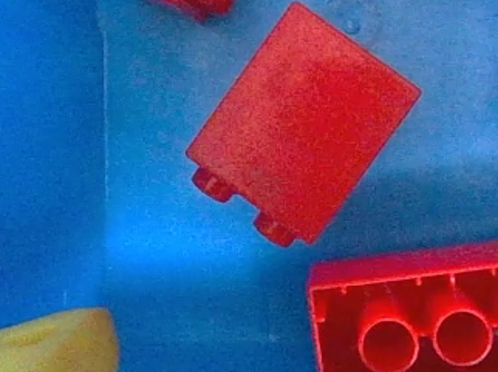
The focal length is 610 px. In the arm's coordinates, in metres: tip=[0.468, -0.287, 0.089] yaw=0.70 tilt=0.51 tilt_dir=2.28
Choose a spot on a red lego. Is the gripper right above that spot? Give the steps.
Red lego: at (458, 328)
Spot straight below the gripper: (335, 288)
Offset right in the image ≈ 0.026 m
Offset up in the image ≈ -0.008 m
Image right, in the arm's axes = (cos(yaw), sin(yaw)) = (cos(0.70), sin(0.70)) = (0.765, 0.644)
Image up, in the arm's axes = (-sin(yaw), cos(yaw)) = (-0.644, 0.765)
Move = offset right × image right + offset up × image up = 0.026 × (0.765, 0.644) + (-0.008) × (-0.644, 0.765) = (0.025, 0.011) m
Goal = tip + move = (0.468, -0.287) + (0.025, 0.011) = (0.493, -0.276) m
Length of the move = √(0.025² + 0.011²) = 0.027 m
Lined up (within 0.02 m)? 0.027 ≥ 0.02, so no
